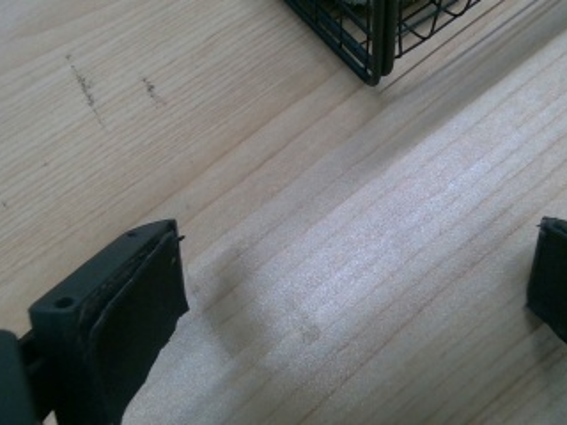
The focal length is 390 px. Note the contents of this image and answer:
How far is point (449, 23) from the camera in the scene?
0.121m

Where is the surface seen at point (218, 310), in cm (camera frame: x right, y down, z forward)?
(-1.8, 2.8, 11.1)

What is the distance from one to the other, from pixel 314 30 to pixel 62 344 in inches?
4.42

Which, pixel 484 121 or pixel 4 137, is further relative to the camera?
pixel 4 137

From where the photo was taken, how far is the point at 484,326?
9.4 centimetres

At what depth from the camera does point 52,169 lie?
0.140m

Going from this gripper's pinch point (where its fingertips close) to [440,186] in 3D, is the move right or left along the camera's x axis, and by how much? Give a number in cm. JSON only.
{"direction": "right", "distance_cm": 2.7}

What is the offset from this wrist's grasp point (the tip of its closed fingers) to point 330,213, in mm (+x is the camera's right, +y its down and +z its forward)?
(-5, -7, 1)

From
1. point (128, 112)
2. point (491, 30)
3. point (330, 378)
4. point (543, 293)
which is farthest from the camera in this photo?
point (128, 112)

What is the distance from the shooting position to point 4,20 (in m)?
0.173

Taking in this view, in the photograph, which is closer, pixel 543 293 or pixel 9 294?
pixel 543 293

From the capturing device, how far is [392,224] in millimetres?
108

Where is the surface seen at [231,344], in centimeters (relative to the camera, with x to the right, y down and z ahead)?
(-1.4, 3.7, 10.8)

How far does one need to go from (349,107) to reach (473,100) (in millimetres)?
38

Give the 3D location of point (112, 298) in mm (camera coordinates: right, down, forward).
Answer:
(-29, 15, 67)

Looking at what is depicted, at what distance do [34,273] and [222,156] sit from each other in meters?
0.070

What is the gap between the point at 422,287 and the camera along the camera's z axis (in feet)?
0.330

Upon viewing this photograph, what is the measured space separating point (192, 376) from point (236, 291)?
0.084 feet

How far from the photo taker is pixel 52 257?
12.8 cm

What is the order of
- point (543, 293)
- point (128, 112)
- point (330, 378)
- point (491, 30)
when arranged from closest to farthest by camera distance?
point (543, 293)
point (330, 378)
point (491, 30)
point (128, 112)

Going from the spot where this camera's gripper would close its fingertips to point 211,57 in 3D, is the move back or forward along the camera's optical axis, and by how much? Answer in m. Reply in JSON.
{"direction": "forward", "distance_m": 0.029}

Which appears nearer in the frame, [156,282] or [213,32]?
[156,282]

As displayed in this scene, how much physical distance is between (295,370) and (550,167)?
3.57 inches

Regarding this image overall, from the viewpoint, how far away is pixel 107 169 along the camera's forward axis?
13.5cm

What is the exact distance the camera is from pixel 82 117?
145 millimetres

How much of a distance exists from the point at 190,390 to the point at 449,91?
0.117 metres

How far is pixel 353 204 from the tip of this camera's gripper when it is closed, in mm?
10
